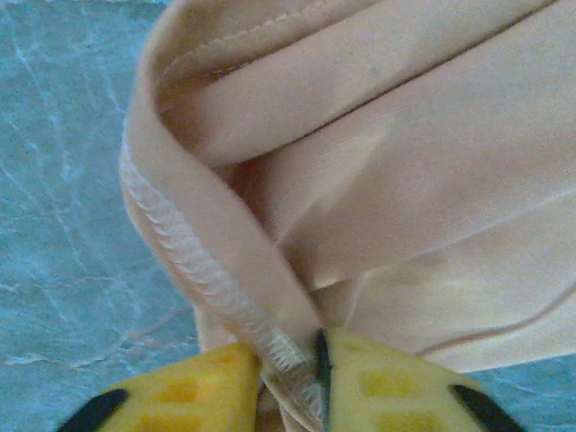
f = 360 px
[request] What is the distance between the camera and the stitched hem located at <211, 269>? A rough figure will do. Spell it out.
[reply] Seventy-one millimetres.
[request] What is the distance between the camera and the point at <38, 275>? A rough figure will do. Spell it out.
[reply] One hundred ten millimetres.
[request] What is the distance between the camera and the point at <439, 254>? A rough figure will do. Spell it out.
[reply] Ninety-three millimetres.
[request] What is the distance between the camera and the point at <354, 347>? A rough figure will do. Spell it out.
[reply] Seventy-five millimetres.
[request] What is the distance between the camera and the point at <252, 287>? A rough figure will do. Spell it out.
[reply] Seventy-two millimetres.
[request] What is the distance between the camera and the point at <467, 28>? A rough figure will do. Spell it out.
[reply] Eighty-four millimetres.
